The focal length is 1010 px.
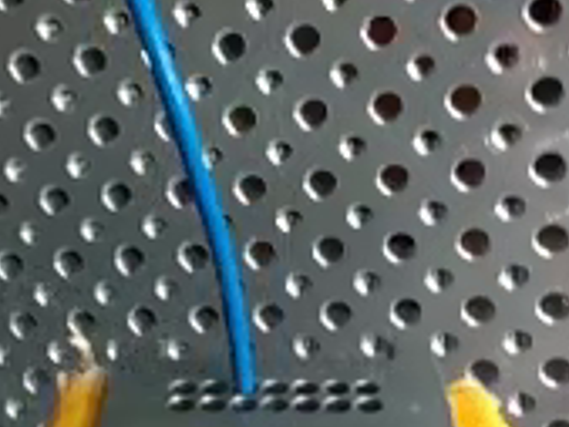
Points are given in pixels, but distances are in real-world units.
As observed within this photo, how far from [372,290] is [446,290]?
0.069ft

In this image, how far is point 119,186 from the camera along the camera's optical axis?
0.974 ft

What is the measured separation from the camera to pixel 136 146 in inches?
11.33

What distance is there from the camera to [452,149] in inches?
10.62

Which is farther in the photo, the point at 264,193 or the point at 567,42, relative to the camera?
the point at 264,193

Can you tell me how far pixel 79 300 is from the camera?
309mm

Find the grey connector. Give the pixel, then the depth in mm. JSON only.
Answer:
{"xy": [267, 418], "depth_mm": 112}

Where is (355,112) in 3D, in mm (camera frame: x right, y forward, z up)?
(19, 272, 27)

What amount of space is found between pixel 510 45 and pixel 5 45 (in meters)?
0.138

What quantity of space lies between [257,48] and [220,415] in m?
0.172

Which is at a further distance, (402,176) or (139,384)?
(402,176)

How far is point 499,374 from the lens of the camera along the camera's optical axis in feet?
0.951

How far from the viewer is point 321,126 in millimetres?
275

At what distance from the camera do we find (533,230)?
273 mm

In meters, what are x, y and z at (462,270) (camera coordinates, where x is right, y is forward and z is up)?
(0.049, 0.281, -0.016)

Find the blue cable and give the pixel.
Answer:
(193, 139)

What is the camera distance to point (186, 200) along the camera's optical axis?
293 millimetres

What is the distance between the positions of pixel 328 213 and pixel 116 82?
69 mm

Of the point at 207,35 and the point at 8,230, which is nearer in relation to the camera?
the point at 207,35
